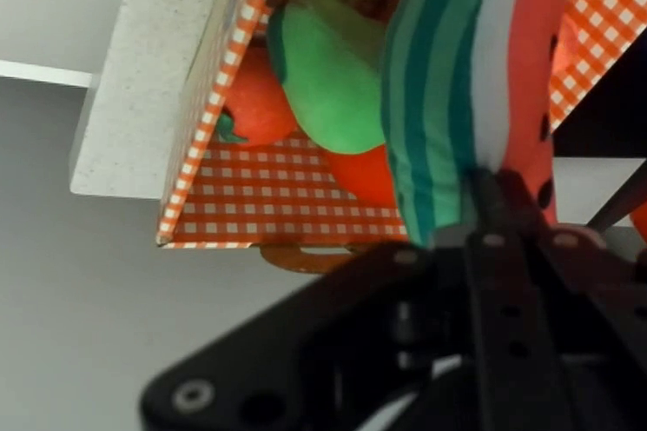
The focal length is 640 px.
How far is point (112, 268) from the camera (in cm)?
46.6
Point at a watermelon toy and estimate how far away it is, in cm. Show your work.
Pixel: (472, 40)
Edge pixels: (383, 58), (549, 70)
Span in pixels = sqrt((549 - 383)^2 + (70 - 58)^2) = 166 px
Physical span: about 4.5 cm
Depth = focal length * physical span / span in pixels = 640 * 4.5 / 166 = 17.3 cm
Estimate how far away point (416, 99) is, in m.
0.168
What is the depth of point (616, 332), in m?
0.093
